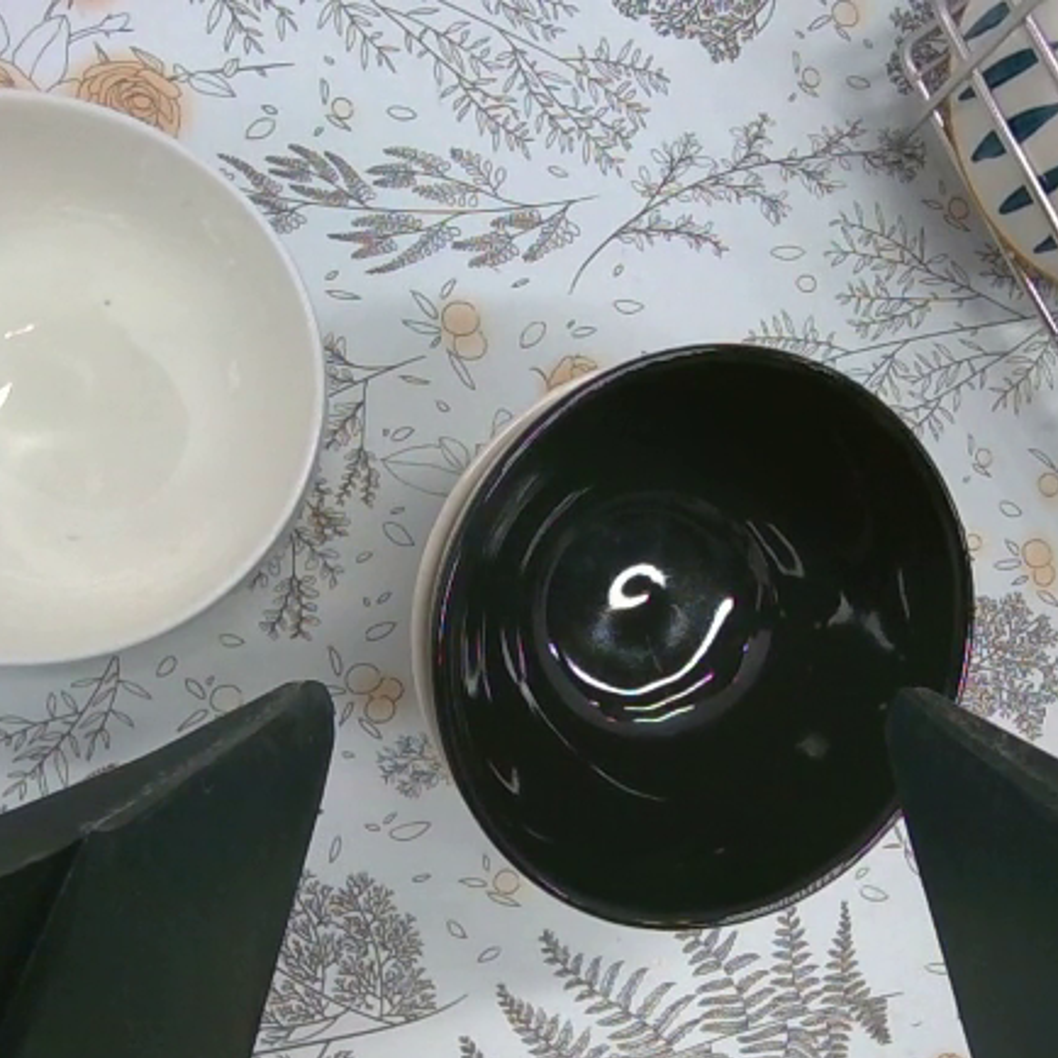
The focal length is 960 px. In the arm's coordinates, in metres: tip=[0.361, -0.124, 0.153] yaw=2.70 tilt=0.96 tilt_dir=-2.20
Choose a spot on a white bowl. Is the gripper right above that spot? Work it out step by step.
White bowl: at (91, 352)
Spot straight below the gripper: (540, 693)
Offset right in the picture ≈ -0.106 m
Offset up in the picture ≈ 0.085 m
Picture right, in the arm's axes = (cos(yaw), sin(yaw)) = (cos(2.70), sin(2.70)) = (-0.904, 0.427)
Picture up, in the arm's axes = (-sin(yaw), cos(yaw)) = (-0.427, -0.904)
Move = offset right × picture right + offset up × picture up = -0.106 × (-0.904, 0.427) + 0.085 × (-0.427, -0.904) = (0.060, -0.122) m
Goal = tip + move = (0.361, -0.124) + (0.060, -0.122) = (0.421, -0.246) m
Length of the move = √(0.060² + (-0.122)²) = 0.136 m
Lined up (within 0.02 m)? 0.136 ≥ 0.02, so no
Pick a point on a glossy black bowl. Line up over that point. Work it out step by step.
Glossy black bowl: at (698, 571)
Spot straight below the gripper: (540, 693)
Offset right in the picture ≈ 0.039 m
Offset up in the picture ≈ 0.028 m
Picture right, in the arm's axes = (cos(yaw), sin(yaw)) = (cos(2.70), sin(2.70)) = (-0.904, 0.427)
Picture up, in the arm's axes = (-sin(yaw), cos(yaw)) = (-0.427, -0.904)
Move = offset right × picture right + offset up × picture up = 0.039 × (-0.904, 0.427) + 0.028 × (-0.427, -0.904) = (-0.047, -0.009) m
Goal = tip + move = (0.361, -0.124) + (-0.047, -0.009) = (0.314, -0.133) m
Length of the move = √((-0.047)² + (-0.009)²) = 0.048 m
Lined up before the move (within 0.02 m)? 0.048 ≥ 0.02, so no
